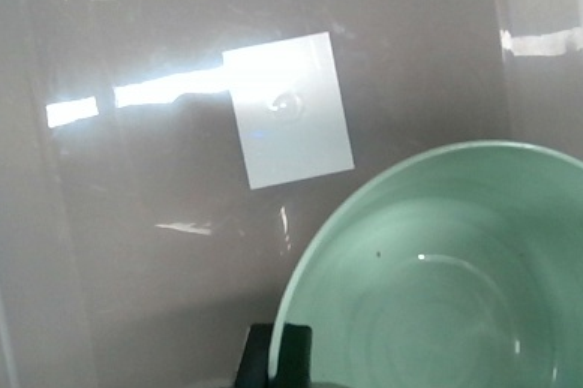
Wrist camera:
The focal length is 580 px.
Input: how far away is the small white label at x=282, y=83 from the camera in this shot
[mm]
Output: approximately 193 mm
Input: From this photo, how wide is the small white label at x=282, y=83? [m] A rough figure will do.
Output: approximately 0.03 m
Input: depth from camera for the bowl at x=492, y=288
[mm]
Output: approximately 192 mm
